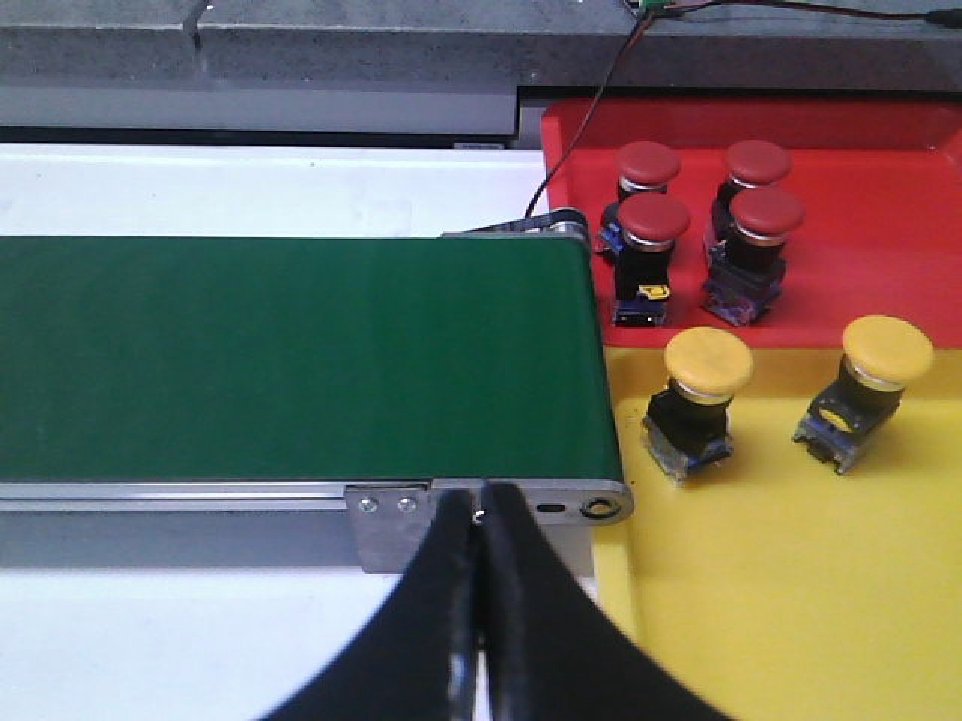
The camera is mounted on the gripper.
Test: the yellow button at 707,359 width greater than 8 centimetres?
no
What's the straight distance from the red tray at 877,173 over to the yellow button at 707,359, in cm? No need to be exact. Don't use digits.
thirty-three centimetres
